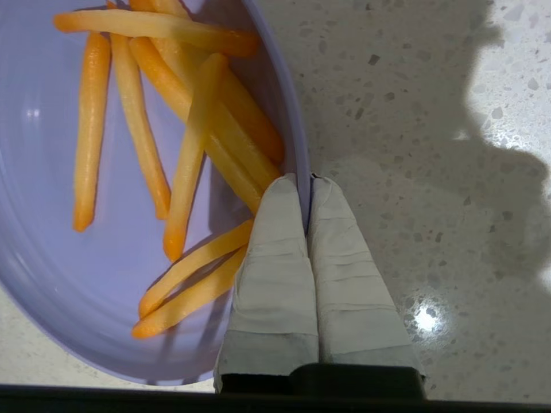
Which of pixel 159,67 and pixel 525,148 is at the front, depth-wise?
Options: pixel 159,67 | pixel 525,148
pixel 525,148
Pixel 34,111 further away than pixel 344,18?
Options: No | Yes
Yes
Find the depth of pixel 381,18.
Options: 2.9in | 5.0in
5.0in
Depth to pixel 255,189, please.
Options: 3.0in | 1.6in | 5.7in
5.7in
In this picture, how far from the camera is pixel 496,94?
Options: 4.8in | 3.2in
4.8in
